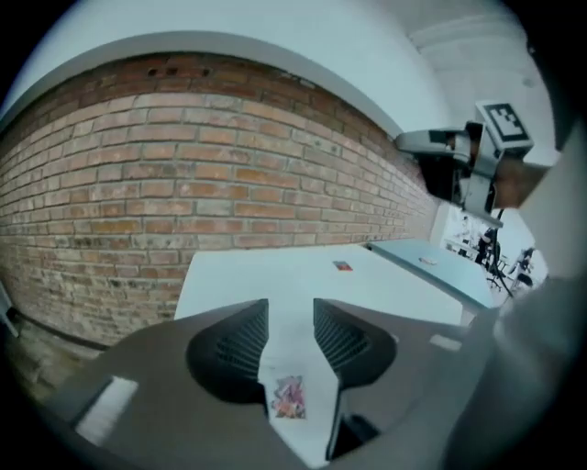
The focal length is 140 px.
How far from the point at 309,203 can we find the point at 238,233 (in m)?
0.297

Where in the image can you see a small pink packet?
(287, 397)

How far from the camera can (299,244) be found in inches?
23.38

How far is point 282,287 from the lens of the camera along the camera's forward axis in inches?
13.15

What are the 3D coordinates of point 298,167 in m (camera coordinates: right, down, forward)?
(0.026, -0.250, 0.478)

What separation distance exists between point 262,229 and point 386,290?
46.2 cm

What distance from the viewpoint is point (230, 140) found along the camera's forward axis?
355 millimetres

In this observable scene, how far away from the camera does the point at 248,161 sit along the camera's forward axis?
1.310 feet

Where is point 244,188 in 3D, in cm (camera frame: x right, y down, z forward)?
(-15.3, -15.2, 42.4)

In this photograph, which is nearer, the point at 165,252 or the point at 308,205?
the point at 165,252

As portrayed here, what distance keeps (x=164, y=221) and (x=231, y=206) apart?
22.4 cm

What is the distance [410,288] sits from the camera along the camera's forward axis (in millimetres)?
366

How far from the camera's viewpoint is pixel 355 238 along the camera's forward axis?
0.753 meters

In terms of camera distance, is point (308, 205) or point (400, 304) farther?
point (308, 205)

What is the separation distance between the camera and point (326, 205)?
0.590 metres

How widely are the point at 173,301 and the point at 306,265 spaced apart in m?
0.550

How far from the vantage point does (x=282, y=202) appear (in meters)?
0.496

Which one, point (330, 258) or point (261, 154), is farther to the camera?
point (330, 258)
